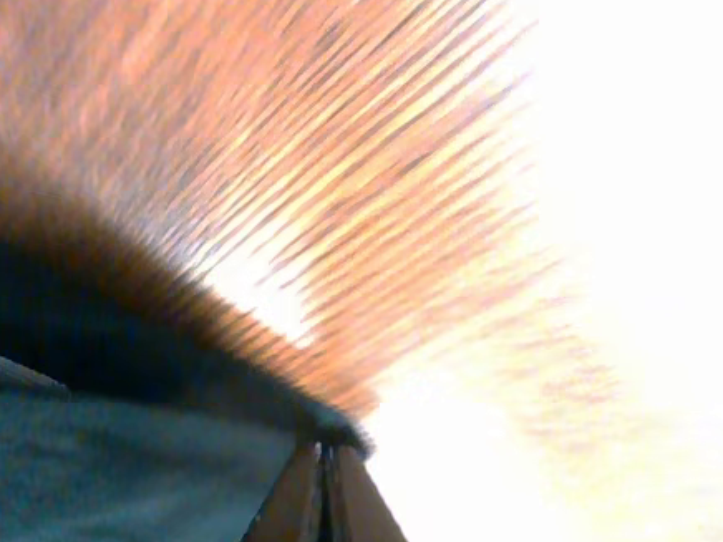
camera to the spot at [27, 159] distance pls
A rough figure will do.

7 cm

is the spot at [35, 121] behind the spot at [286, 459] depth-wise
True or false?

false

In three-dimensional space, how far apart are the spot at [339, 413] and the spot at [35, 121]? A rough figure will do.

7 cm

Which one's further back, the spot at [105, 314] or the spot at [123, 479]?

the spot at [123, 479]

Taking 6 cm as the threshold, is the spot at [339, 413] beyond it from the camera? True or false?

true

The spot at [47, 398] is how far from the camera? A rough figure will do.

10 cm

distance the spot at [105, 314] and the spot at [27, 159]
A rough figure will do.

3 cm

